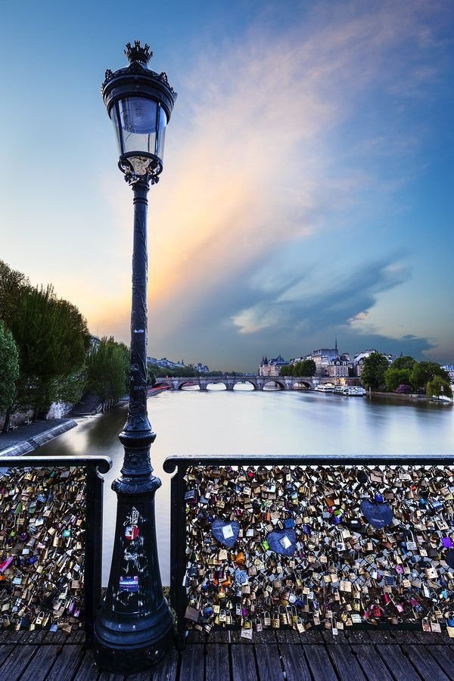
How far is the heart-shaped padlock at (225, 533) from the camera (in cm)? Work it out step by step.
Endpoints: (226, 521), (227, 548)
Actual span ≈ 19.2 cm
Span in pixels = √((227 − 226)² + (548 − 521)²) = 27 px
Focal length ≈ 410 px
Distance from the camera = focal length × actual span / span in pixels = 410 × 19.2 / 27 = 291.6 cm
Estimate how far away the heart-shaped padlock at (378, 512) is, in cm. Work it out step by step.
Endpoints: (361, 512), (393, 512)
Actual span ≈ 22.7 cm
Span in pixels = 393 − 361 = 32 px
Distance from the camera = focal length × actual span / span in pixels = 410 × 22.7 / 32 = 290.8 cm
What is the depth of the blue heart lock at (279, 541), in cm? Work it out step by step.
Endpoints: (267, 541), (296, 541)
Actual span ≈ 20.2 cm
Span in pixels = 296 − 267 = 29 px
Distance from the camera = focal length × actual span / span in pixels = 410 × 20.2 / 29 = 285.6 cm
